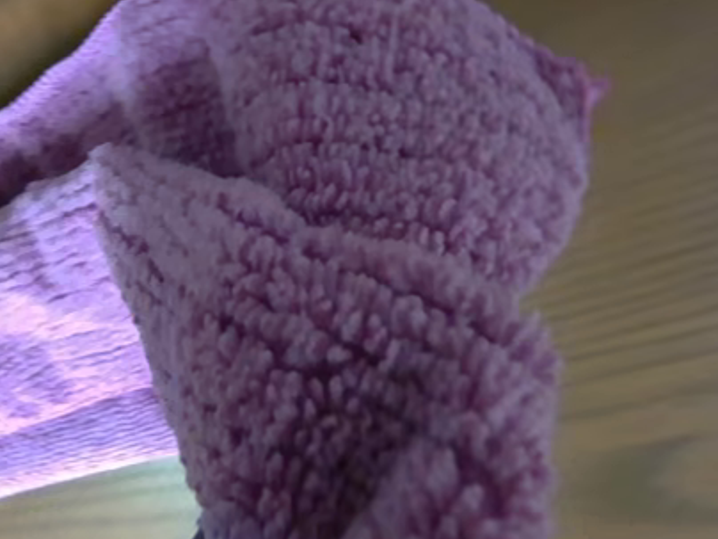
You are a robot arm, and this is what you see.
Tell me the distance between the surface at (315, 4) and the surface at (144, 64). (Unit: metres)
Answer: 0.057
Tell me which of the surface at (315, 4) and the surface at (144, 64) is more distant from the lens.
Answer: surface at (144, 64)
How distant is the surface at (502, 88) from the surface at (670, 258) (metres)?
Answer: 0.100
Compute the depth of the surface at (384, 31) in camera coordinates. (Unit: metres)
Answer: 0.114
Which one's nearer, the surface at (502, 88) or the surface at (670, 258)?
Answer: surface at (502, 88)
